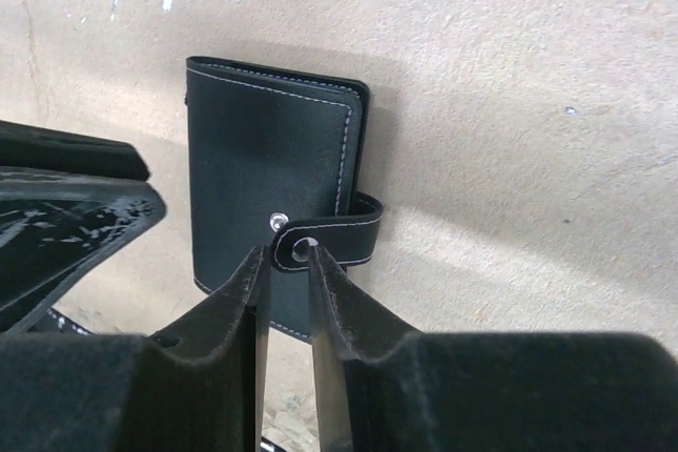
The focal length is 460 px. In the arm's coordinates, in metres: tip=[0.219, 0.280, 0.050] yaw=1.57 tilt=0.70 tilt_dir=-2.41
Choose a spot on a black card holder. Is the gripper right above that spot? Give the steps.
Black card holder: pixel (276, 120)
Where the gripper would land: (294, 249)
Error right in the image ≈ -0.019 m
Error up in the image ≈ 0.037 m
Image right, in the arm's axes = (cos(yaw), sin(yaw)) = (cos(1.57), sin(1.57)) = (0.001, 1.000)
Image up, in the arm's axes = (-sin(yaw), cos(yaw)) = (-1.000, 0.001)
Move = error right · image right + error up · image up = -0.019 · (0.001, 1.000) + 0.037 · (-1.000, 0.001) = (-0.037, -0.019) m
Goal = tip + move = (0.219, 0.280) + (-0.037, -0.019) = (0.182, 0.261) m
Length of the move = √((-0.037)² + (-0.019)²) = 0.042 m
Lined up (within 0.02 m)? 0.042 ≥ 0.02, so no
